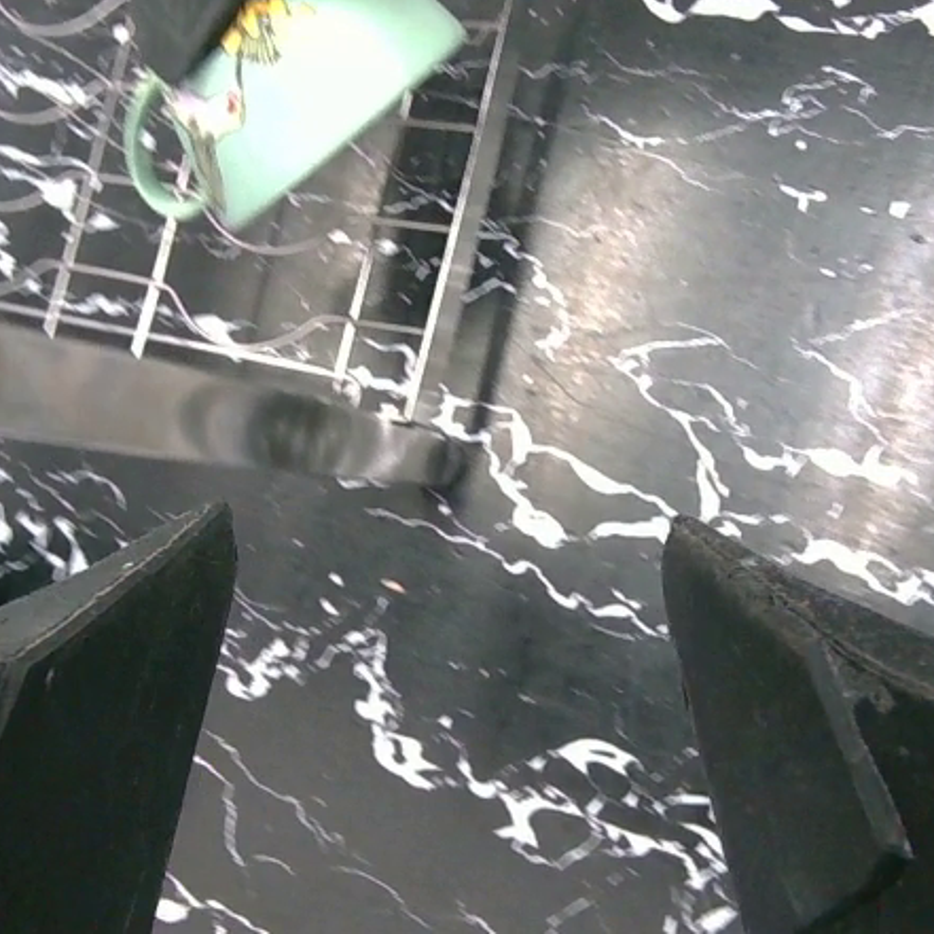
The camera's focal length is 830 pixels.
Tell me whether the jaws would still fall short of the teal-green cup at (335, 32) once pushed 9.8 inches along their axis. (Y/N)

N

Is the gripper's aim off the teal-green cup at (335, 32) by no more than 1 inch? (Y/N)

N

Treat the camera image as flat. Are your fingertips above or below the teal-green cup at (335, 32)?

below

